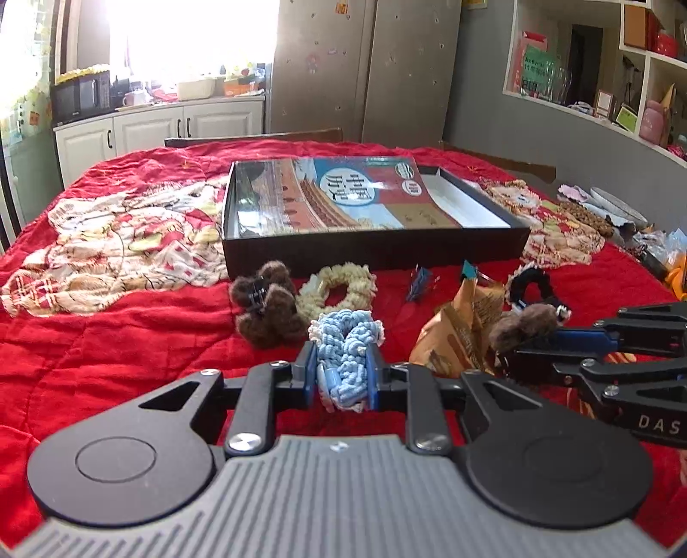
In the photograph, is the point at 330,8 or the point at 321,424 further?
the point at 330,8

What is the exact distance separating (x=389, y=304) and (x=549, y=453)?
0.200 meters

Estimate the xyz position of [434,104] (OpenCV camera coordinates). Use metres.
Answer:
(0.483, -0.867, 1.430)

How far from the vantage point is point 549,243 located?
1.255ft

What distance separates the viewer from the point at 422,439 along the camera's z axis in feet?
0.200

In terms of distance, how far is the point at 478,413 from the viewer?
0.236ft

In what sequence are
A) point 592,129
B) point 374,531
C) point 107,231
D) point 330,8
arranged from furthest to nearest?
point 330,8, point 592,129, point 107,231, point 374,531

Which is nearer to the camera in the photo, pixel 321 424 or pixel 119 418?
pixel 119 418

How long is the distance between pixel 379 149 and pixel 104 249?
0.574 meters

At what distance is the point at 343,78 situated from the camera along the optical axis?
1.264 meters

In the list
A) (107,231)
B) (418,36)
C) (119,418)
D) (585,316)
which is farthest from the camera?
(418,36)

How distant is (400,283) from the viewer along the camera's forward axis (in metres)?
0.271

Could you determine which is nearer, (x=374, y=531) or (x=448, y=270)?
(x=374, y=531)

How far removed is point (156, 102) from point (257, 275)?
1.851 meters

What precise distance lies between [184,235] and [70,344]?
0.548ft

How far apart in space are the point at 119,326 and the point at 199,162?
1.296ft

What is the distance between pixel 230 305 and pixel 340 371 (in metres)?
0.125

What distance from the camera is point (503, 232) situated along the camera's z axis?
300 mm

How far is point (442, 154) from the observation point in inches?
27.73

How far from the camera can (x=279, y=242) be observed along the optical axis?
24.1 centimetres

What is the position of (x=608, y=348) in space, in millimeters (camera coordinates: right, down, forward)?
(152, 43, 130)

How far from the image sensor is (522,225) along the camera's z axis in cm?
31.9

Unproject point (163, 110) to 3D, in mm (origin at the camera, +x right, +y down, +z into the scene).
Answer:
(-969, -892, 1390)
